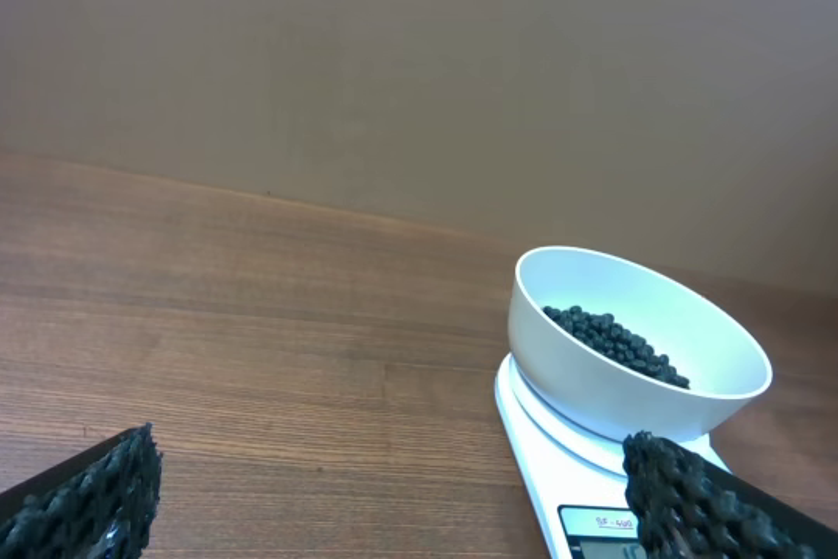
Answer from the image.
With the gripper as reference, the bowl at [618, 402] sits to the right.
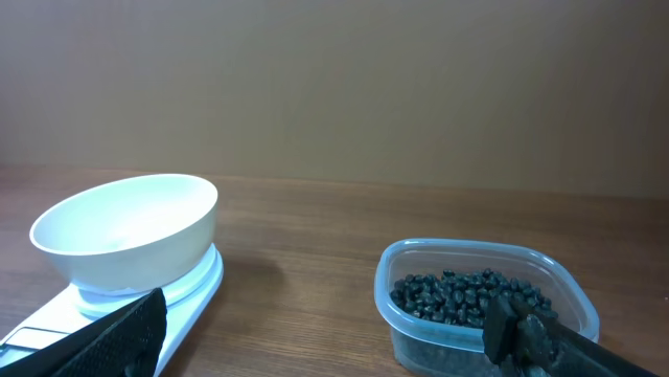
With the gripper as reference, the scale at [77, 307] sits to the left.
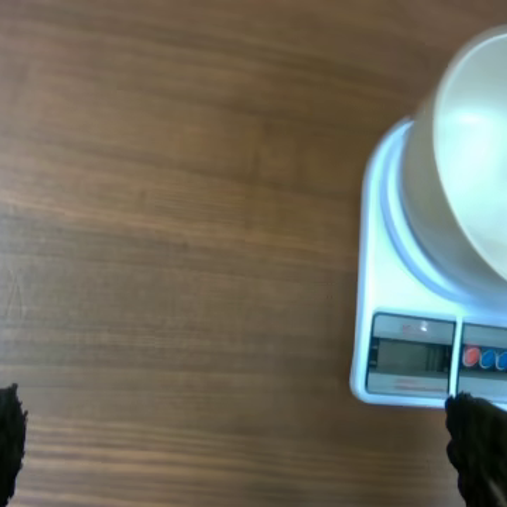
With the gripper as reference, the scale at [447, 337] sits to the right.
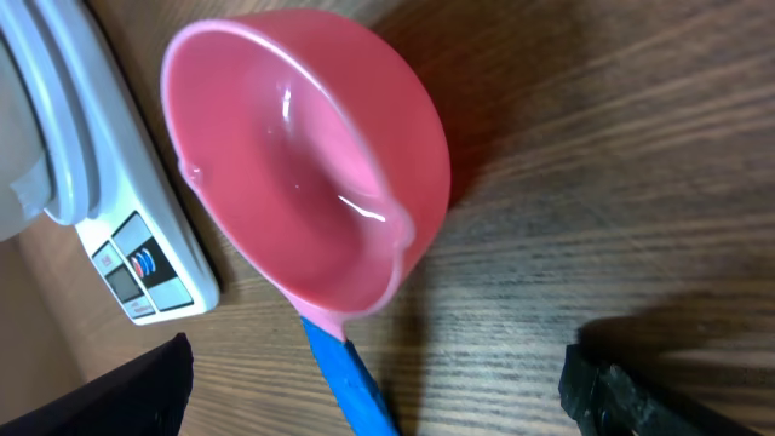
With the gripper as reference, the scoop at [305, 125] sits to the left.
